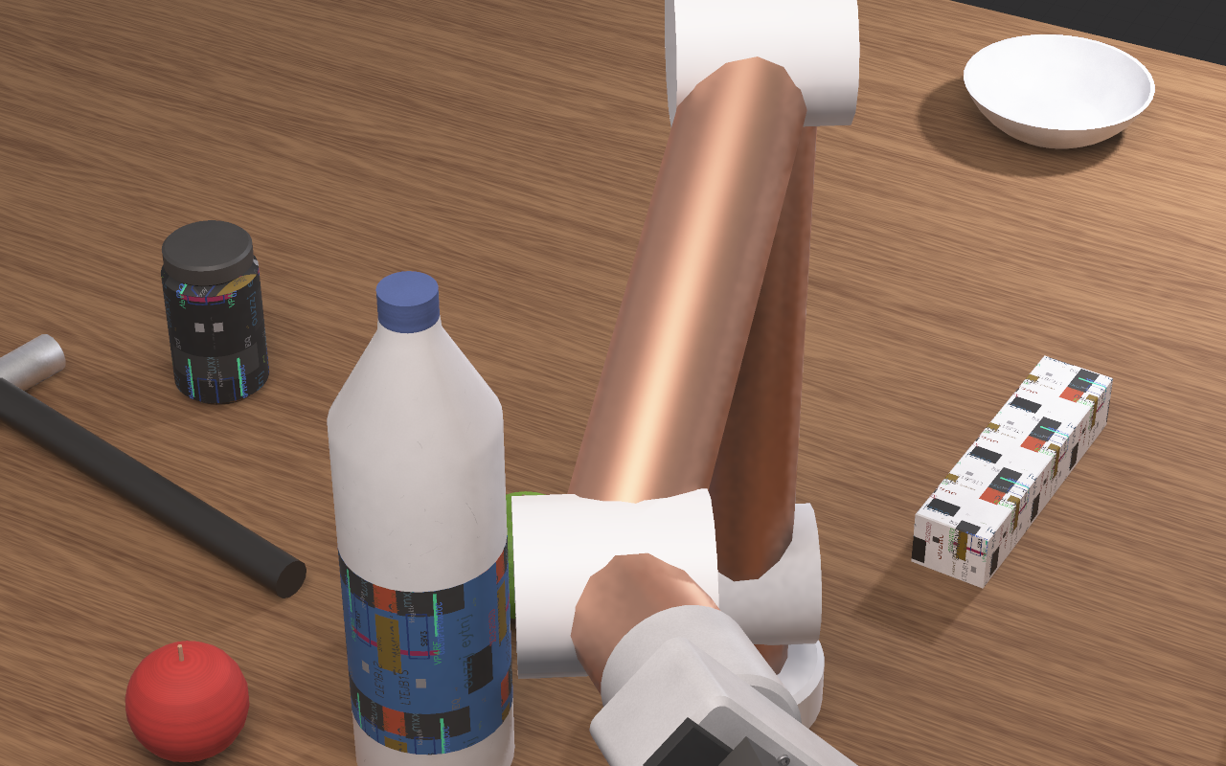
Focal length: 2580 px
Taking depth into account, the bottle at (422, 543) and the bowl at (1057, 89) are 2.9 ft apart.
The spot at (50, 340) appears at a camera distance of 5.6 ft.
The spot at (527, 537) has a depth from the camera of 3.5 ft.
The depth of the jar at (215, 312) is 5.4 ft.
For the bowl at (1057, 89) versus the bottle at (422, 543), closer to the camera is the bottle.
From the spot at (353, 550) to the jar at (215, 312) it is 1.2 ft.
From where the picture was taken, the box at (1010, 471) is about 5.1 ft away.
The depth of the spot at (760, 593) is 4.5 ft.
